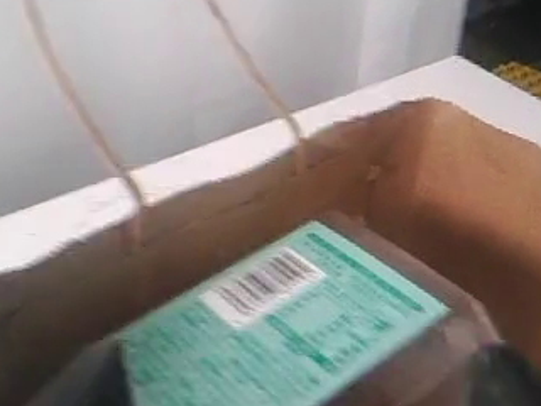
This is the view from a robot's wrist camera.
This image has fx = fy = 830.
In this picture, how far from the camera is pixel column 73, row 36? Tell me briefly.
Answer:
0.702 metres.
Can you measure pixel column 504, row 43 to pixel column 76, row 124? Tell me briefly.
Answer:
About 1.797 metres apart.
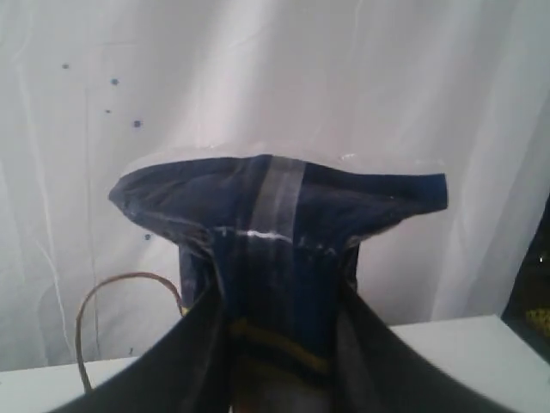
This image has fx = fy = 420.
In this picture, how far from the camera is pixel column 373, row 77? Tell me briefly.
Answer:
0.589 metres.
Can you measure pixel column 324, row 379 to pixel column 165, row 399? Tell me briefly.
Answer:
About 0.041 metres apart.
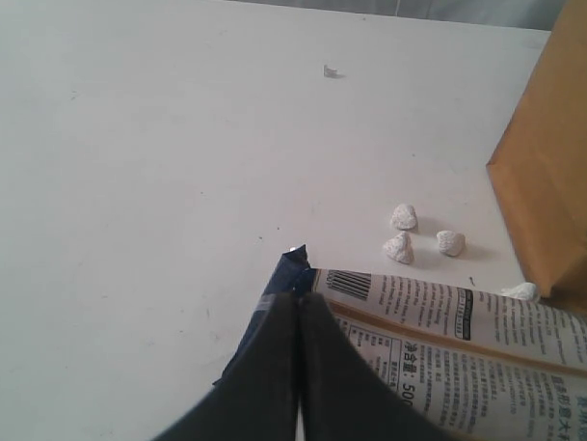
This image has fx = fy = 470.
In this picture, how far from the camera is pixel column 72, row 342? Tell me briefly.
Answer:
0.234 metres.
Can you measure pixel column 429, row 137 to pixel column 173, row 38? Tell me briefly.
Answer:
About 0.297 metres apart.
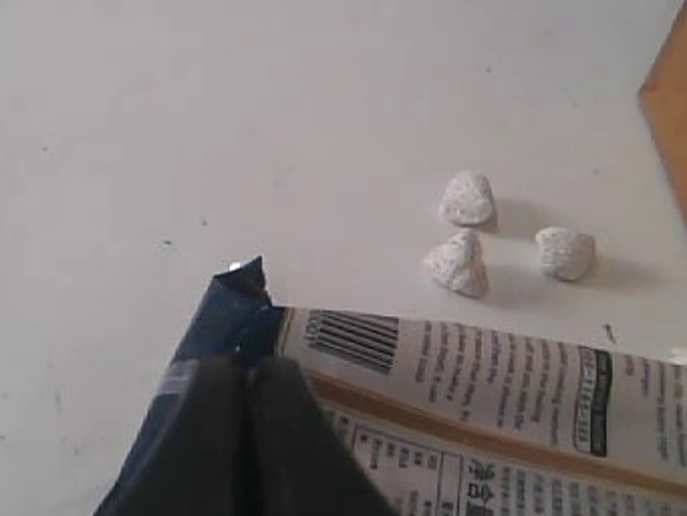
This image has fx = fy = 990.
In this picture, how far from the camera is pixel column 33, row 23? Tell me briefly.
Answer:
0.363 metres.
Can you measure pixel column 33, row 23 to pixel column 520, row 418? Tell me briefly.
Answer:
About 0.265 metres apart.
